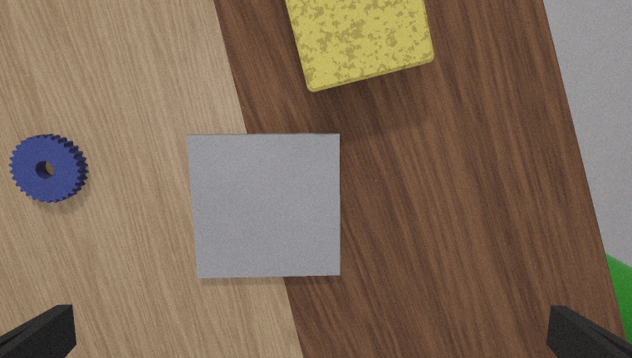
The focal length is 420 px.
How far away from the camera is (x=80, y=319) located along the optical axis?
11.94 inches

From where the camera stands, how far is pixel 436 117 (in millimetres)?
276

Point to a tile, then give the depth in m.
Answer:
[265,203], 0.278 m

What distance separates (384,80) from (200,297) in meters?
0.197

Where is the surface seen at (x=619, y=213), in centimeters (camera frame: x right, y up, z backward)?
(86.4, -9.9, -116.4)

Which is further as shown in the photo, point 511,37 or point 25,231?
point 25,231

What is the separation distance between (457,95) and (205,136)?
0.165 metres

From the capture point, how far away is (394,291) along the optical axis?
0.301m

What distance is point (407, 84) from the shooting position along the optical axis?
271 mm

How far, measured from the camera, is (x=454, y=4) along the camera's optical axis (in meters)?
0.261

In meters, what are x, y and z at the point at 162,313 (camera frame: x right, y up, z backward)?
(-0.109, -0.096, -0.303)

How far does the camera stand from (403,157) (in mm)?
281

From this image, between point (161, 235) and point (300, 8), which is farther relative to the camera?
point (161, 235)

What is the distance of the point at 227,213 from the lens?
0.279m

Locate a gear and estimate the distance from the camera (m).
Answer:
(36, 173), 0.271 m

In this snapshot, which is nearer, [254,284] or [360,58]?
[360,58]

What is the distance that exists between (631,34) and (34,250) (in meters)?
1.341

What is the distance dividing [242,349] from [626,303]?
42.6 cm

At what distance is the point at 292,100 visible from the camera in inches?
10.76
